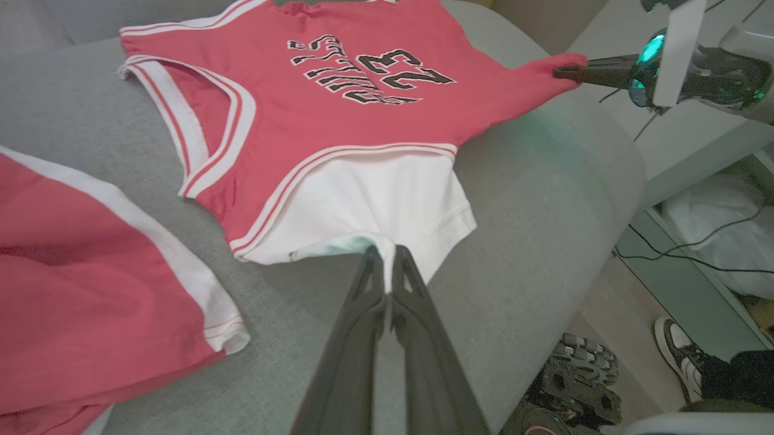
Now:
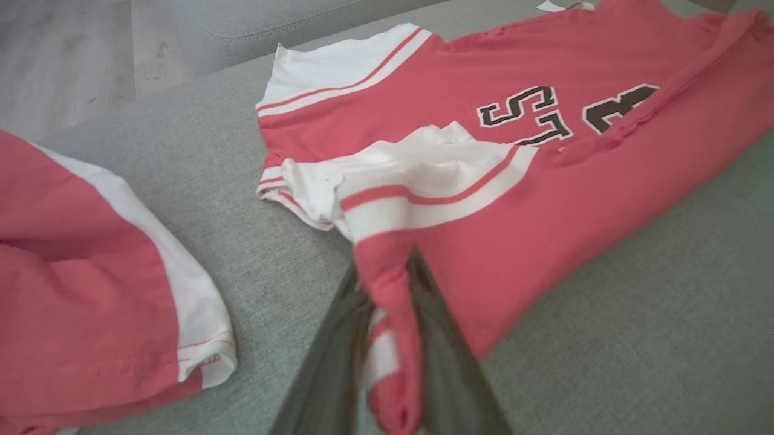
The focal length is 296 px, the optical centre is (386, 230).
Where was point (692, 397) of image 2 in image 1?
[511, 324]
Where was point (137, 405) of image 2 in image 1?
[183, 372]
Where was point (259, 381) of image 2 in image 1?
[266, 344]
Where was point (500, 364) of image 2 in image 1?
hidden
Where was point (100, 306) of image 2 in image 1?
[137, 302]
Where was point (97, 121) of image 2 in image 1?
out of view
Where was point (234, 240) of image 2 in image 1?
[220, 238]
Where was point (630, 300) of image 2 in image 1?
[485, 273]
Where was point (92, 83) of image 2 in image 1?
out of view
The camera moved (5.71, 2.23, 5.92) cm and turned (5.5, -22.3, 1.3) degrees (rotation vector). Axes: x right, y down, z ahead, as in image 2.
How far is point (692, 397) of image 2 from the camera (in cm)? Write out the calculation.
Match in image 1: (511, 324)
Lens distortion: too large to triangulate
Depth by eye ≈ 12.8 cm
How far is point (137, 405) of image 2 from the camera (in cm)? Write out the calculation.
Match in image 1: (183, 372)
Lens distortion: too large to triangulate
Depth by eye ≈ 11.0 cm
